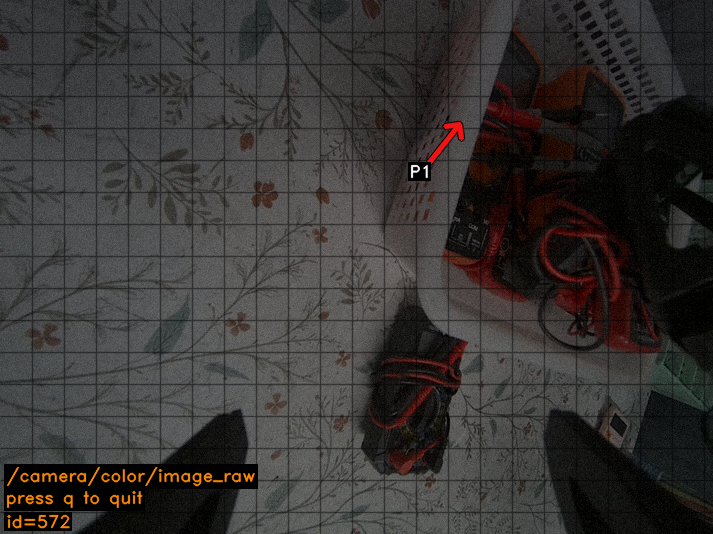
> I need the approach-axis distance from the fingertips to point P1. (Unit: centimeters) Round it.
roughly 10cm
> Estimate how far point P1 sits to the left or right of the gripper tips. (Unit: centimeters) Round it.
3cm right
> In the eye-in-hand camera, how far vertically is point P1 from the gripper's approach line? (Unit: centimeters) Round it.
7cm up
